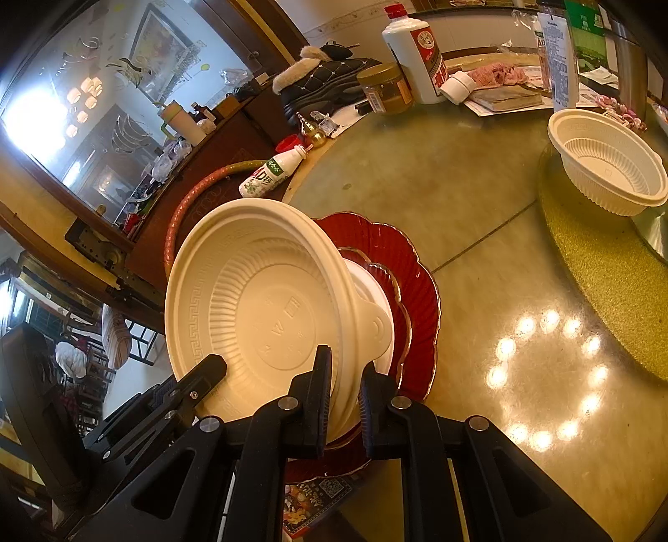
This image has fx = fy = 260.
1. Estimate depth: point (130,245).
The camera sees point (130,245) at a depth of 77.5 cm.
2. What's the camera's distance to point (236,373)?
Point (236,373) is at a depth of 16.8 cm.
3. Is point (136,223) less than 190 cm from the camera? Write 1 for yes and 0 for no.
1
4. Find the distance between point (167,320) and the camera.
The range from the camera to point (167,320) is 15.1 cm.
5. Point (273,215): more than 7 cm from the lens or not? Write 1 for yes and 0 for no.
1
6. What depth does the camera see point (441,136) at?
Point (441,136) sits 30.8 cm from the camera.
